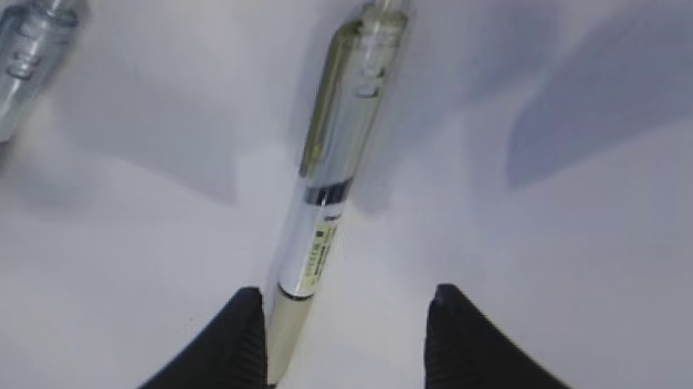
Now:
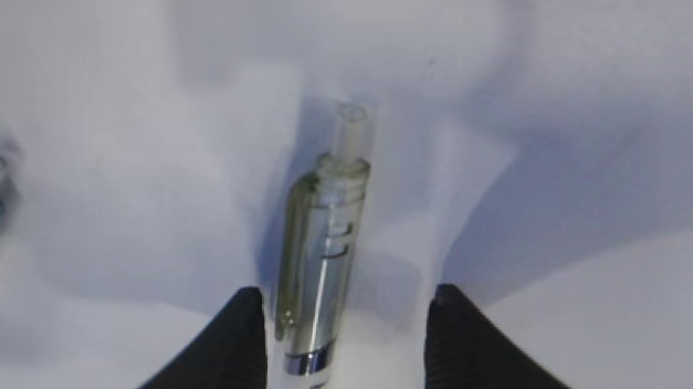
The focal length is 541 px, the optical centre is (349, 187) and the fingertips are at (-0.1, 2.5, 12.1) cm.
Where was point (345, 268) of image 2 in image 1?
[372, 112]
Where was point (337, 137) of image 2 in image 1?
out of view
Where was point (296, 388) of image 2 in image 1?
[312, 217]
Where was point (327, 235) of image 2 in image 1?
[362, 77]
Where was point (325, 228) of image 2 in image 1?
[361, 69]
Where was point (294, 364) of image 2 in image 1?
[313, 195]
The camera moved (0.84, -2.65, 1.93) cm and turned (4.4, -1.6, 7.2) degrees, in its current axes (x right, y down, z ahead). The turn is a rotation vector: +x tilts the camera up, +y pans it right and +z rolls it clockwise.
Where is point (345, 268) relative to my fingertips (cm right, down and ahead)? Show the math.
Same point in image 1: (372, 112)
Lens distortion: small
With the camera's turn undone = (372, 112) rotated by (-4.4, 1.6, -7.2) degrees = (380, 151)
Parallax in y = 151 - 268 = -117 px
Pixels from centre = 151 - 187 = -36 px
Depth = (focal length × move down - pixels from centre × move ahead) / parallax = (541 × (-2.65) - (-36) × 1.93) / (-117) = (-1433.65 - (-69.48)) / (-117) = -1364.17 / (-117) = 11.7 cm
Right of the camera = (x - centre x) × depth / focal length = (345 - 349) × 11.7 / 541 = -0.1 cm
Down from the camera = (y - centre y) × depth / focal length = (268 - 187) × 11.7 / 541 = 1.8 cm
Offset = (right, down, depth) - fingertips = (-0.1, 1.8, 11.7) - (-0.1, 2.5, 12.1) = (0.0, -0.7, -0.4) cm
Is that point where the fingertips would close? yes
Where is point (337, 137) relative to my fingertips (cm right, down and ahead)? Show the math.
Same point in image 1: out of view, so can't triangulate
Depth by eye ≈ 10.9 cm
Right of the camera = (x - centre x) × depth / focal length = (337 - 349) × 10.9 / 541 = -0.2 cm
Down from the camera = (y - centre y) × depth / focal length = (137 - 187) × 10.9 / 541 = -1.0 cm
Offset = (right, down, depth) - fingertips = (-0.2, -1.0, 10.9) - (-0.1, 2.5, 12.1) = (-0.1, -3.5, -1.2) cm
Is that point where the fingertips would close? no
